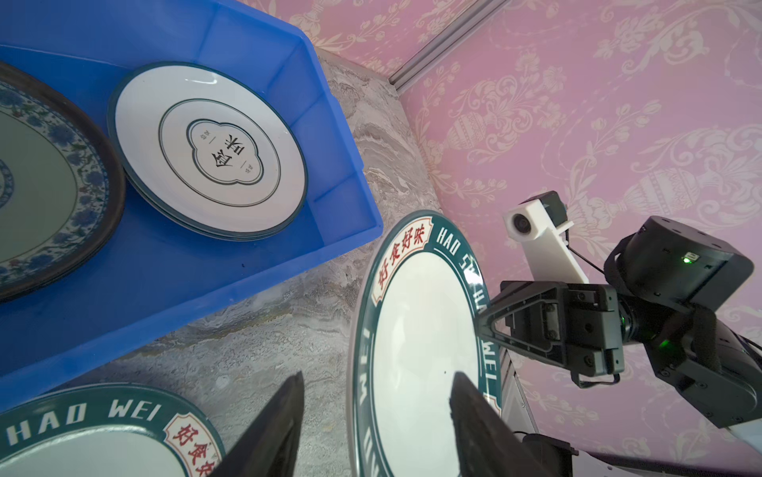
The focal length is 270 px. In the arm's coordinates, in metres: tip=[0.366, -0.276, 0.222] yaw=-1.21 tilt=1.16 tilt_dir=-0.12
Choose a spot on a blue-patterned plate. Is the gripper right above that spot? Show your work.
Blue-patterned plate: at (62, 174)
Going straight down, the gripper lands at: (349, 389)
Gap right in the image: about -0.120 m
Gap up in the image: about 0.124 m
Image right, in the arm's axes = (cos(yaw), sin(yaw)) = (cos(-1.21), sin(-1.21)) = (0.353, -0.936)
Image up, in the arm's axes = (-sin(yaw), cos(yaw)) = (0.936, 0.353)
Move = gap right * image right + gap up * image up = -0.120 * (0.353, -0.936) + 0.124 * (0.936, 0.353) = (0.074, 0.156) m
Goal = tip + move = (0.366, -0.276) + (0.074, 0.156) = (0.440, -0.120) m
Distance to move = sqrt(0.074^2 + 0.156^2) = 0.173 m
Lined up (within 0.02 m)? 0.173 >= 0.02, so no
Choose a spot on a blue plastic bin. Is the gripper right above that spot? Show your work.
Blue plastic bin: at (162, 275)
Going straight down, the gripper lands at: (349, 389)
Gap right in the image: about -0.045 m
Gap up in the image: about 0.080 m
Image right, in the arm's axes = (cos(yaw), sin(yaw)) = (cos(-1.21), sin(-1.21)) = (0.353, -0.936)
Image up, in the arm's axes = (-sin(yaw), cos(yaw)) = (0.936, 0.353)
Move = gap right * image right + gap up * image up = -0.045 * (0.353, -0.936) + 0.080 * (0.936, 0.353) = (0.059, 0.070) m
Goal = tip + move = (0.366, -0.276) + (0.059, 0.070) = (0.425, -0.206) m
Distance to move = sqrt(0.059^2 + 0.070^2) = 0.092 m
Lined up (within 0.02 m)? 0.092 >= 0.02, so no
